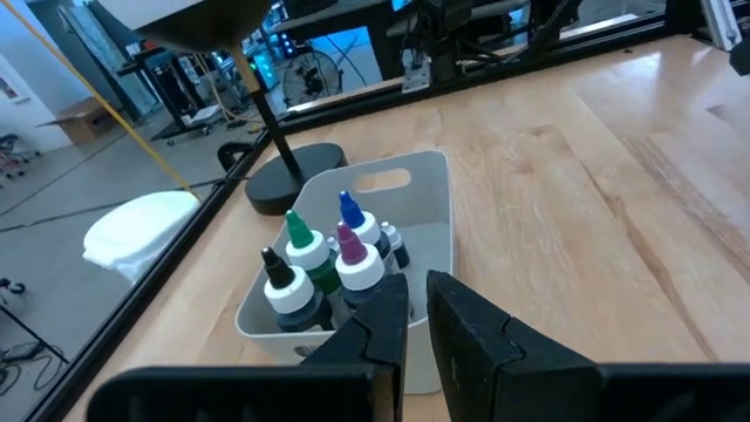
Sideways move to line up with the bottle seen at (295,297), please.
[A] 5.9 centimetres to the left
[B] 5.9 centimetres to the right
[A]
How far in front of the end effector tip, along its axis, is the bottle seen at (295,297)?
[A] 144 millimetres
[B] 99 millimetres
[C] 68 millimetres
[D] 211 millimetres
[B]
